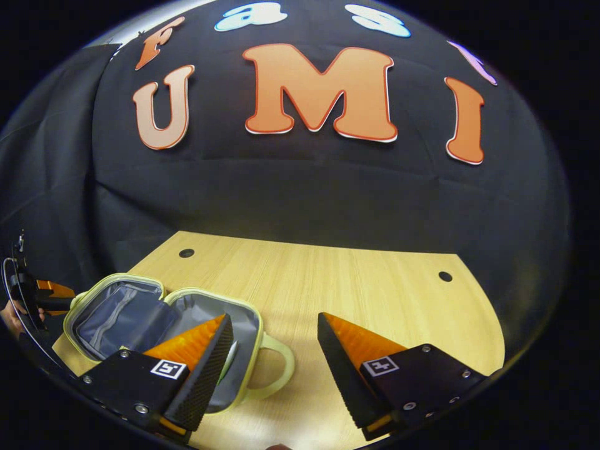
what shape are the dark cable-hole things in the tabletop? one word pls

Round

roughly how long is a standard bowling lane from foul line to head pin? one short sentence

It's about 18.3 metres (60 feet) from the foul line to the head pin.

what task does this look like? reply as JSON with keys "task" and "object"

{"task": "handling or packing an open case on a table", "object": "pale yellow-green case"}

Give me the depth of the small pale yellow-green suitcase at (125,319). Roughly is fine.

10 inches

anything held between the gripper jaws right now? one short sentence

No, the jaws are open with nothing held between them.

